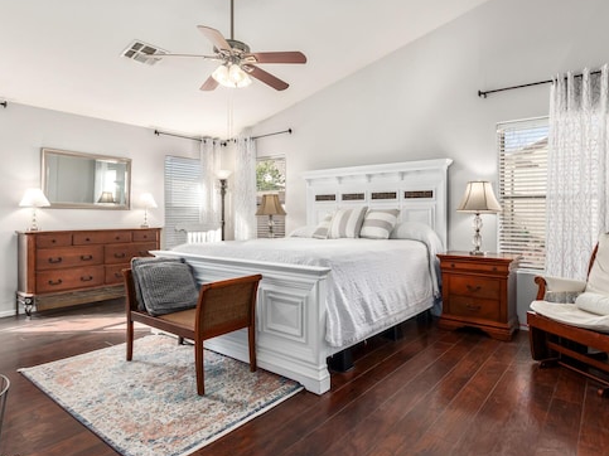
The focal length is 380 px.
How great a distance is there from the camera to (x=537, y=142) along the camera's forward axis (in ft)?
11.6

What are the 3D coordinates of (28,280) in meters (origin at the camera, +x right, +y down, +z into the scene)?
(-3.08, 0.58, 4.58)

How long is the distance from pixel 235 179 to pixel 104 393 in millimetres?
4198

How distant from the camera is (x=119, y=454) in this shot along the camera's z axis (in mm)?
1960

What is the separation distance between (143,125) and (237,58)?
343 centimetres

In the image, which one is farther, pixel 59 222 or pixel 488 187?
pixel 59 222

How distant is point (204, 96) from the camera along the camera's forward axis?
201 inches

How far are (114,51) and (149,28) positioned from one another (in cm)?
53

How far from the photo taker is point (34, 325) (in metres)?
4.27

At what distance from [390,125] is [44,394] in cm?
410

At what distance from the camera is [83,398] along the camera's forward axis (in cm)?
254

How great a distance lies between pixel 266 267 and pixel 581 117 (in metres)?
2.97

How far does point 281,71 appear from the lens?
4.74 metres

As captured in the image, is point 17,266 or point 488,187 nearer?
point 488,187

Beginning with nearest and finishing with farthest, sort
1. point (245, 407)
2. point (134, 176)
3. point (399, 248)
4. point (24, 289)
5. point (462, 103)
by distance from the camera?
point (245, 407), point (399, 248), point (462, 103), point (24, 289), point (134, 176)

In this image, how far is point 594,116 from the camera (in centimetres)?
306

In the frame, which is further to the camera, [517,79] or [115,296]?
[115,296]

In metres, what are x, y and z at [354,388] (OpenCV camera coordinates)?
(0.34, 1.06, 2.54)

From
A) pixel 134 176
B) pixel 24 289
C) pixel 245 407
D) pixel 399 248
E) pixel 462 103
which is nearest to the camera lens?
pixel 245 407

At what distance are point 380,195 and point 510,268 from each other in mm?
1765

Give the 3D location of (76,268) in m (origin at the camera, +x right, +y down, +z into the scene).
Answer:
(-2.75, 0.49, 4.90)

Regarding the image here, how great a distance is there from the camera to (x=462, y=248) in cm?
406

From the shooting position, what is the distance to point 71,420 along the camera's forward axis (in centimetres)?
230
